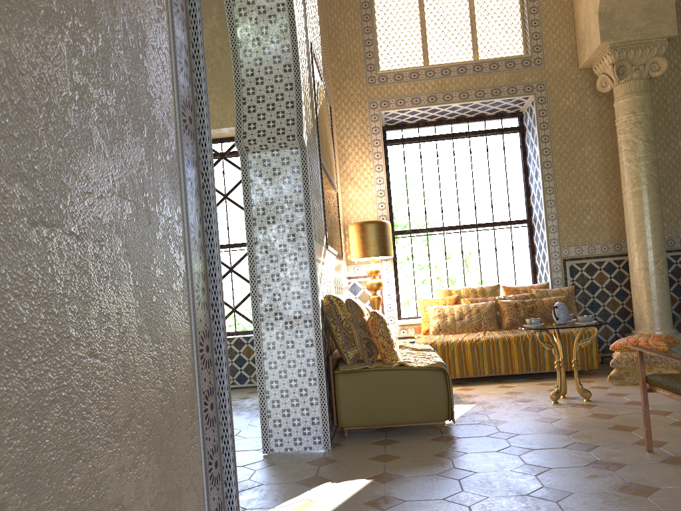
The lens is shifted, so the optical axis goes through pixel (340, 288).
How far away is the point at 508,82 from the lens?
425 inches

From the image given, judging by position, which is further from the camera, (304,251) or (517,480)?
(304,251)

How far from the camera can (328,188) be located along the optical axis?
9.48 m

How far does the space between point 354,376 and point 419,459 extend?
126 centimetres

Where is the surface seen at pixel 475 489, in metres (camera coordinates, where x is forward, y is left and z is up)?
(4.47, -1.02, -1.53)

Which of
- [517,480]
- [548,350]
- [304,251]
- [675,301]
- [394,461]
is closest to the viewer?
[517,480]

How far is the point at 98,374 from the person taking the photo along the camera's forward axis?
1527 mm

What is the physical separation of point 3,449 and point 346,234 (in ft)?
32.7

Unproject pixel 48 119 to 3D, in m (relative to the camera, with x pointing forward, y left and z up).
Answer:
(1.39, 0.69, 0.40)

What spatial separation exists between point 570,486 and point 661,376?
4.48 ft

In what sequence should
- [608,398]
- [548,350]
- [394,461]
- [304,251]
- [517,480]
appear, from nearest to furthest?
[517,480] → [394,461] → [304,251] → [608,398] → [548,350]

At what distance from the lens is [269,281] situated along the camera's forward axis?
19.8 ft

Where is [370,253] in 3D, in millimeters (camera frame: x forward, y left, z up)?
(9828, -505, 588)

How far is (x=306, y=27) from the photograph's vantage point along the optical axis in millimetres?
7281

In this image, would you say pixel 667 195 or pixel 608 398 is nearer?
pixel 608 398

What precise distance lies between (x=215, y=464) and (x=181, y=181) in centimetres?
114

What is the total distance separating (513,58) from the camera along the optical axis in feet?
35.4

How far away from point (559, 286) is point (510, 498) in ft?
23.6

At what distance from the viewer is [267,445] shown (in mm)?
6008

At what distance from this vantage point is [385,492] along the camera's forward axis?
457 cm

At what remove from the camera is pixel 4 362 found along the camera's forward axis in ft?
3.83

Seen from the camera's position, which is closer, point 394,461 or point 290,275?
point 394,461

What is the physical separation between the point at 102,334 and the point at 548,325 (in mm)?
6822
